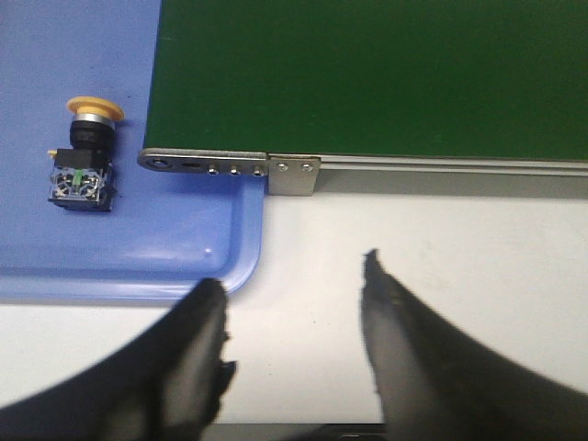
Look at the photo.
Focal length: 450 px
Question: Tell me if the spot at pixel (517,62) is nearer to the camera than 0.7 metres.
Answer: yes

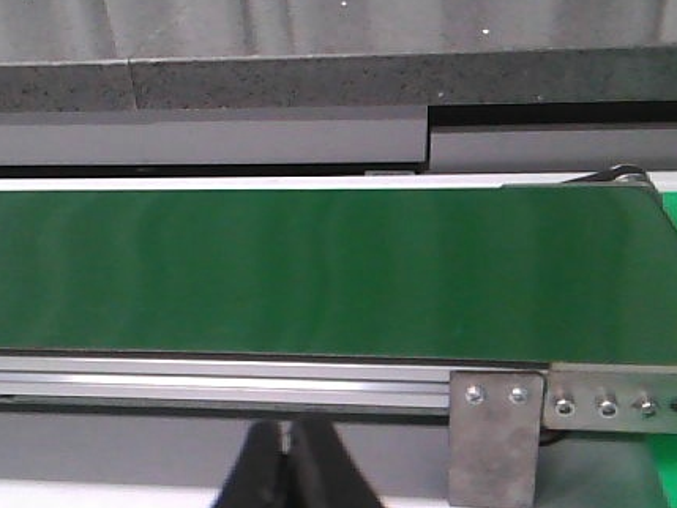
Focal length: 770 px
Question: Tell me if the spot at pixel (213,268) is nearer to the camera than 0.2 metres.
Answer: no

